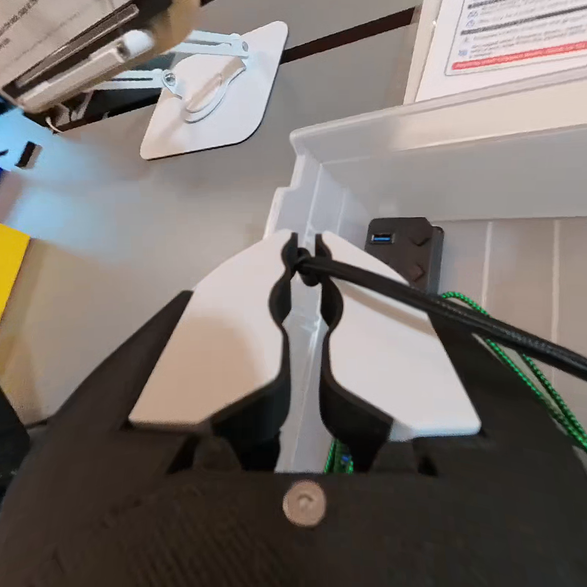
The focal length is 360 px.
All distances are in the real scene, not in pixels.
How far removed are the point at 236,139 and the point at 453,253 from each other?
10.52 inches

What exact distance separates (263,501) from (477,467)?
0.035 metres

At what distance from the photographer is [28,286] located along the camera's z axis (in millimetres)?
582

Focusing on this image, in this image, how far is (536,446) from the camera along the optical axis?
6.4 cm

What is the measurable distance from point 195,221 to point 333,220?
0.722 ft

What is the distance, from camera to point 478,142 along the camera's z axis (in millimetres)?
156

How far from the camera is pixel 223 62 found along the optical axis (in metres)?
0.428

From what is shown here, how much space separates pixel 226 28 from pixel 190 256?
0.342m

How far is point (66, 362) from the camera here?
0.454 metres

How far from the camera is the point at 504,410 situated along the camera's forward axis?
0.069m

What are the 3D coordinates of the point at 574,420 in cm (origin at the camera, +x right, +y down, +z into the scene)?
(13.0, 5.6, 16.8)

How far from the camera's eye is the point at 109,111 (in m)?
0.610

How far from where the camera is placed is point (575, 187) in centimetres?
16.7

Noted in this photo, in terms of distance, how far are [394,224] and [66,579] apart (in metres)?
0.218

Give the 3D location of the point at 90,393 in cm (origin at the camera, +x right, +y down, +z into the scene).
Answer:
(-3.9, 1.8, 7.4)

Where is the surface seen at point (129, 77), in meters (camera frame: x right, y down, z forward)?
(-0.203, -0.274, 0.425)

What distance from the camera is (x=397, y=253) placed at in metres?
0.223
